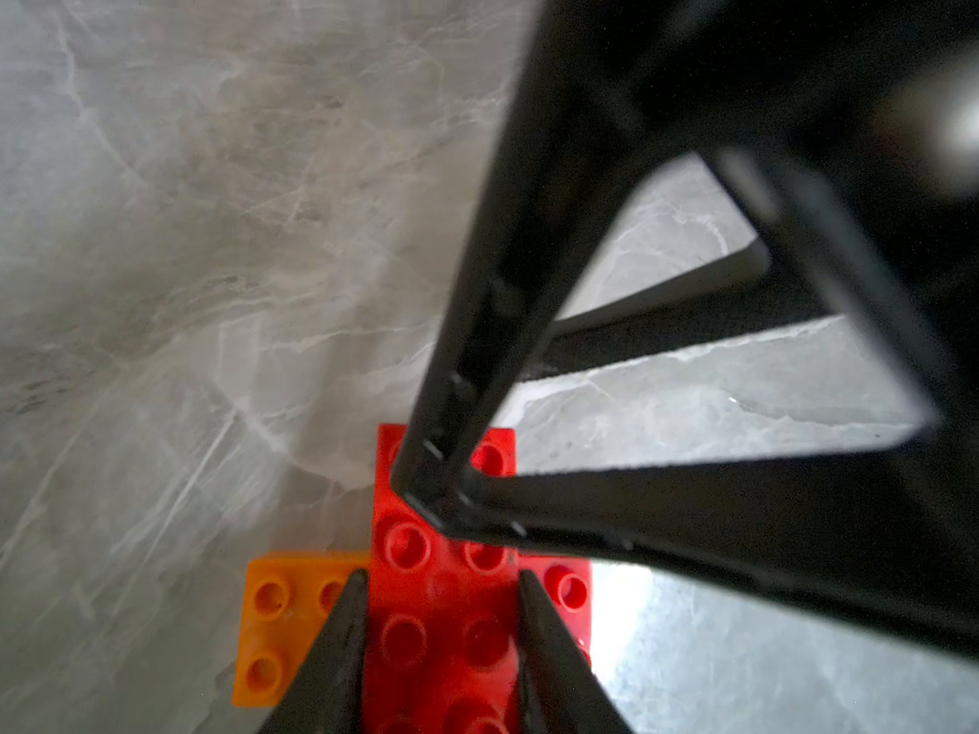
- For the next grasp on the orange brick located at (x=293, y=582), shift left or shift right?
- Left
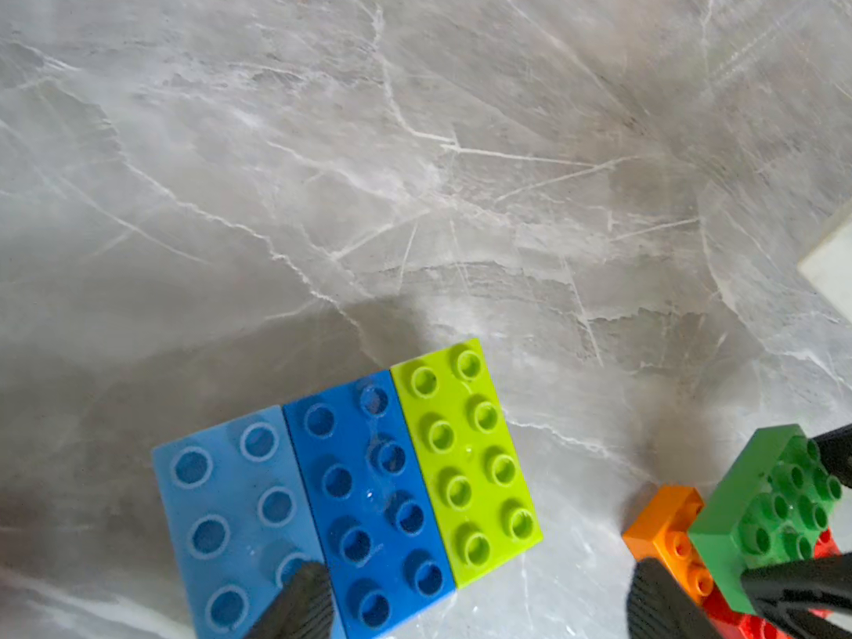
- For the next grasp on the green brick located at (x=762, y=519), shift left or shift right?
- Right
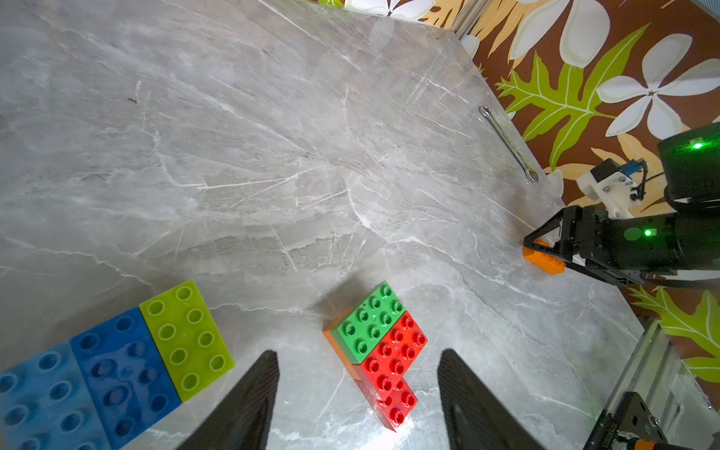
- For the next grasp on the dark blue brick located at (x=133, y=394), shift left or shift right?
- Left
